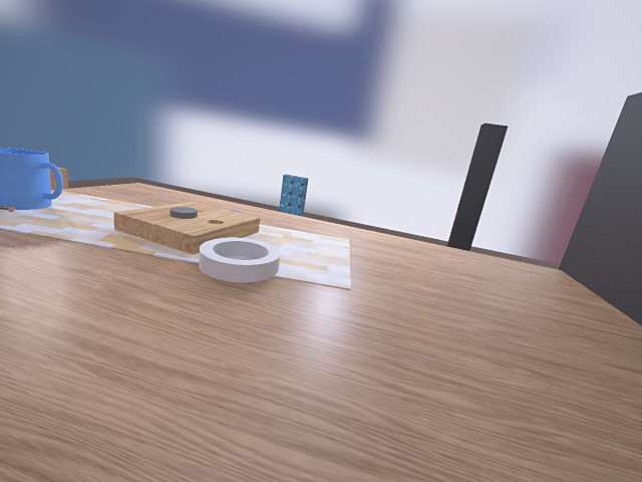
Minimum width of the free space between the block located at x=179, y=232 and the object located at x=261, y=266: 0.02 meters
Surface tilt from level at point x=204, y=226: 2°
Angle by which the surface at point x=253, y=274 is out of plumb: 0°
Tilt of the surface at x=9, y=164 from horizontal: 89°
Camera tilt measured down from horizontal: 16°
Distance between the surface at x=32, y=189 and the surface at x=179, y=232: 0.30 meters
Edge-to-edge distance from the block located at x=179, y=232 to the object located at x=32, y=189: 0.14 meters
